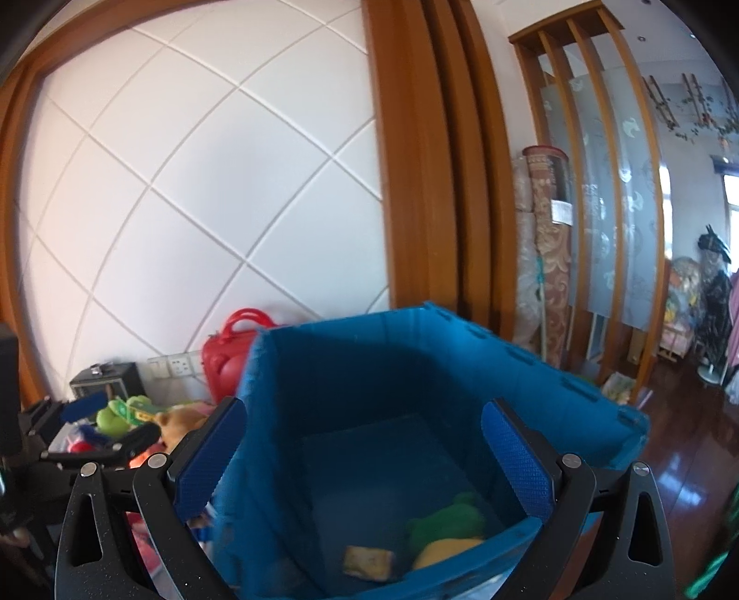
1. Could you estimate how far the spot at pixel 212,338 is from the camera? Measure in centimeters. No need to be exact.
about 72 cm
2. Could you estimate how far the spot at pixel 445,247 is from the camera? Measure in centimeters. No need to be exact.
about 85 cm
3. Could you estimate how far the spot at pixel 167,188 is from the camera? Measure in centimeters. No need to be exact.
about 66 cm
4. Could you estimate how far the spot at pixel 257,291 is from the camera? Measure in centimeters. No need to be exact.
about 83 cm
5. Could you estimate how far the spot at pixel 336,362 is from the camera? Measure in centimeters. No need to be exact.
about 64 cm
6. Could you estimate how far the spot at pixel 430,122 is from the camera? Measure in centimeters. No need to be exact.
about 74 cm
